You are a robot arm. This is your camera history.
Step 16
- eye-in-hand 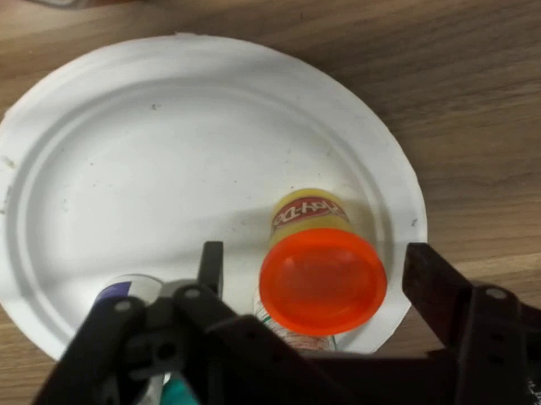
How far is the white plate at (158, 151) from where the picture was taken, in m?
Roughly 0.19 m.
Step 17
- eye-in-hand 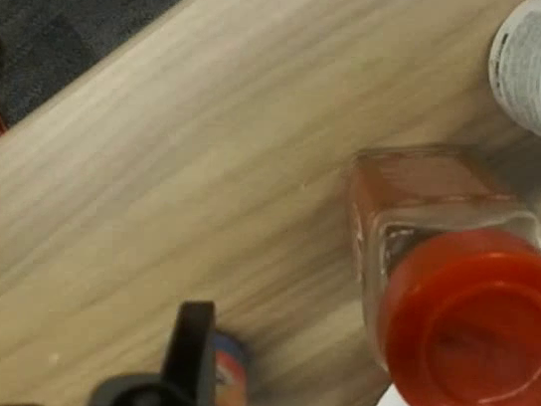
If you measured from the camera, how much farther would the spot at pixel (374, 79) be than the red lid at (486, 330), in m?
Roughly 0.09 m.
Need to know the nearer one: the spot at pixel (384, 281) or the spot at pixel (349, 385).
The spot at pixel (384, 281).
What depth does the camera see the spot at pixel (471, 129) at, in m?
Roughly 0.25 m.
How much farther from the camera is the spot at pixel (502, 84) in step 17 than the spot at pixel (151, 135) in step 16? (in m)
0.04 m.
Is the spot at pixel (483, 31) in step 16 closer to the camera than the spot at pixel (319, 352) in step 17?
Yep.
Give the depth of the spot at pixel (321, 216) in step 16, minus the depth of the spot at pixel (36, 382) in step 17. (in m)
-0.10 m.
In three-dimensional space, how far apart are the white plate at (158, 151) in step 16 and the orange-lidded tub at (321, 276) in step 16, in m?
Roughly 0.09 m.
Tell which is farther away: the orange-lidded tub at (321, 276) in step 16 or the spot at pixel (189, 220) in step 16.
The spot at pixel (189, 220) in step 16.
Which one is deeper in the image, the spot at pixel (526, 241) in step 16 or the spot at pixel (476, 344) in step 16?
The spot at pixel (526, 241) in step 16.
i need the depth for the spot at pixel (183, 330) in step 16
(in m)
Roughly 0.11 m.
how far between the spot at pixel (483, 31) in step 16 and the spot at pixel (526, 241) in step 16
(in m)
Roughly 0.11 m.
